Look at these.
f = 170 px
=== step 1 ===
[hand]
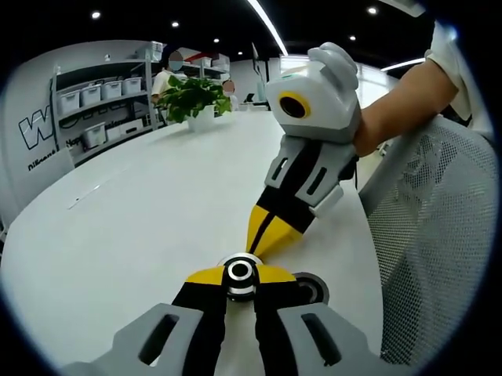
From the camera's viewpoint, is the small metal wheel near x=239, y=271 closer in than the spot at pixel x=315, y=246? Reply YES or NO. YES
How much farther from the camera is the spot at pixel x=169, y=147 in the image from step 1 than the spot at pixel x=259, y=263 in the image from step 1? I'd say 41.6 centimetres.
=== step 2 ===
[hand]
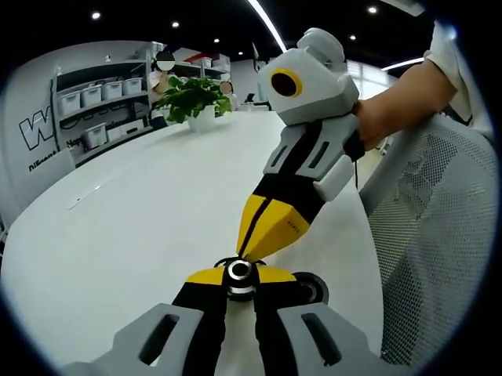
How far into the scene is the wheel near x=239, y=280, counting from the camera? Estimated at 11.5 centimetres.
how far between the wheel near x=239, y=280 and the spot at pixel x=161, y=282 8.0 centimetres or so.
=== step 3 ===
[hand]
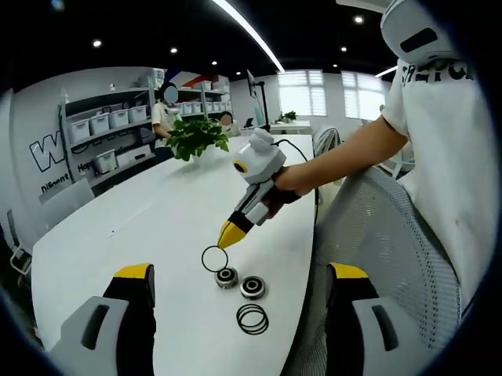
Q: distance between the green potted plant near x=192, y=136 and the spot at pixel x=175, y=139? 9.3 centimetres
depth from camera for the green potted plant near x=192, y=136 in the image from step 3 Roughly 82.9 centimetres from the viewpoint.
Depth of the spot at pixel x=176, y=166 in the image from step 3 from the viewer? The camera is 106.0 centimetres from the spot at pixel x=176, y=166 in the image from step 3.
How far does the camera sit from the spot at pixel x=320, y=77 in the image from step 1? Estimated at 8.9 centimetres.
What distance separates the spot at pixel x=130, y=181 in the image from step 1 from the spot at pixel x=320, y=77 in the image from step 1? Around 40.2 centimetres, point to point.
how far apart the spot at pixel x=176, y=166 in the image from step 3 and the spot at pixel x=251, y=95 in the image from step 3 The distance is about 145.1 centimetres.
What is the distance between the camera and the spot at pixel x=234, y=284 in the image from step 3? Depth: 25.9 centimetres.
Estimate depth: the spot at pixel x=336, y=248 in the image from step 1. That's 15.5 centimetres.
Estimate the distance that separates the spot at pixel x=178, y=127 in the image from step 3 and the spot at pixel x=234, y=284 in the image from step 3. Around 86.7 centimetres.
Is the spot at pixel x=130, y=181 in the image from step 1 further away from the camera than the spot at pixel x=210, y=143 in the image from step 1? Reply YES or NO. NO
